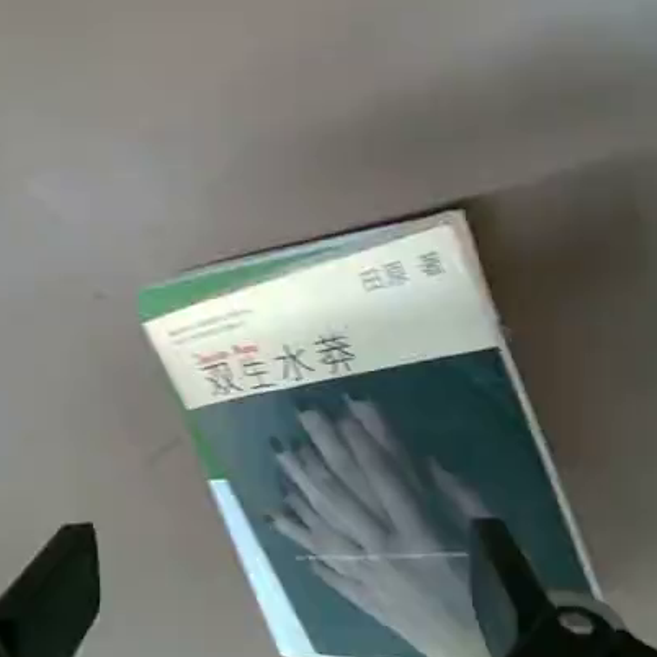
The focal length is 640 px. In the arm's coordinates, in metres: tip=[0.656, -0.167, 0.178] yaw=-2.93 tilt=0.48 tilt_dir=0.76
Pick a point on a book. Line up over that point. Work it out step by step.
Book: pixel (342, 371)
Spot straight below the gripper: (416, 350)
Error right in the image ≈ -0.033 m
Error up in the image ≈ -0.017 m
Image right, in the arm's axes = (cos(yaw), sin(yaw)) = (cos(-2.93), sin(-2.93)) = (-0.978, -0.210)
Image up, in the arm's axes = (-sin(yaw), cos(yaw)) = (0.210, -0.978)
Move = error right · image right + error up · image up = -0.033 · (-0.978, -0.210) + (-0.017) · (0.210, -0.978) = (0.029, 0.024) m
Goal = tip + move = (0.656, -0.167) + (0.029, 0.024) = (0.685, -0.143) m
Length of the move = √(0.029² + 0.024²) = 0.038 m
Lined up already (within 0.02 m)? 0.038 ≥ 0.02, so no
